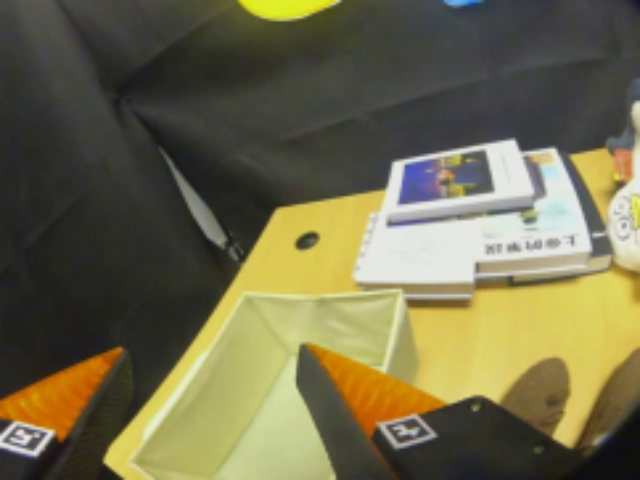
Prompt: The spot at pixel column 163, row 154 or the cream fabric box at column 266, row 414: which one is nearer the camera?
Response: The cream fabric box at column 266, row 414.

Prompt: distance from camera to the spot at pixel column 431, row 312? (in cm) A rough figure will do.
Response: 46 cm.

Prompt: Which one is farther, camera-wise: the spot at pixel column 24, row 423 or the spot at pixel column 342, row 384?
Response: The spot at pixel column 342, row 384.

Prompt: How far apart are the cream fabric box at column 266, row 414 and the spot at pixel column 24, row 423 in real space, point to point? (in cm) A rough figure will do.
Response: 41 cm.

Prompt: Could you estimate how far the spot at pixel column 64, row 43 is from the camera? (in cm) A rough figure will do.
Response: 57 cm.

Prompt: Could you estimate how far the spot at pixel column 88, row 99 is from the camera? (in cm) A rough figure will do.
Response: 66 cm.

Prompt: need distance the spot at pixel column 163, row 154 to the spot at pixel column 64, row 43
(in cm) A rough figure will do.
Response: 50 cm.

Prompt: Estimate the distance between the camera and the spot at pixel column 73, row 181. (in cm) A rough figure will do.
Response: 64 cm.

